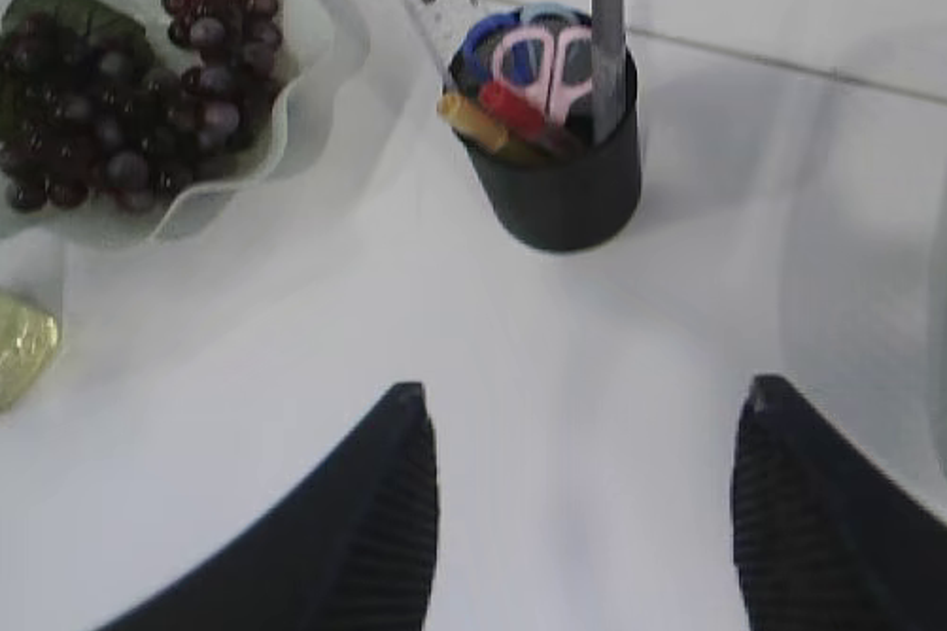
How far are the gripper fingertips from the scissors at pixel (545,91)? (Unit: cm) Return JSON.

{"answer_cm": 29}

